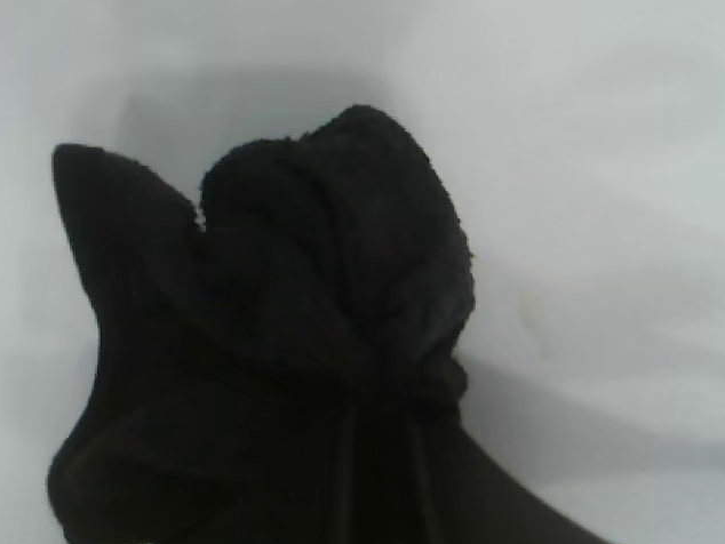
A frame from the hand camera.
### Depth-wise, point column 637, row 305 or point column 143, row 69: which comes first?
point column 637, row 305

### how far away is point column 213, row 76 from the camera in this shot
(in cm) A rough figure will do. Leave out the unit.
17

### Judge whether point column 623, row 90 lies more than 5.8 cm away from the camera.
yep

### Is point column 699, row 328 located more distant from the camera compared to point column 189, row 137?
nope

### Need depth of point column 494, row 61 from the camera. (in cm) A rough figure will do. Leave out the unit.
15

### What distance separates point column 213, row 76 from point column 623, row 90 in cm? A rough figure will do. Leave out the unit.
11

